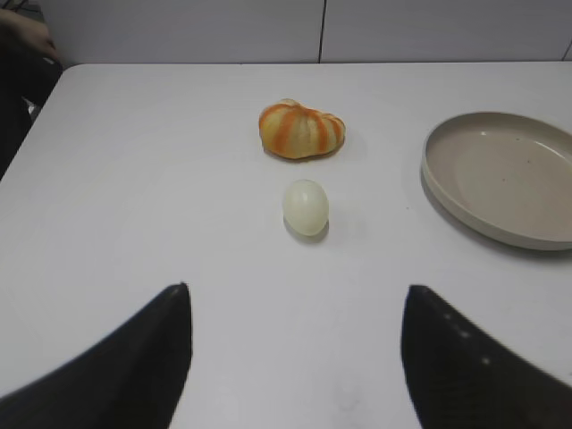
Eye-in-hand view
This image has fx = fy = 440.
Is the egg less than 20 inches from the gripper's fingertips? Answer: Yes.
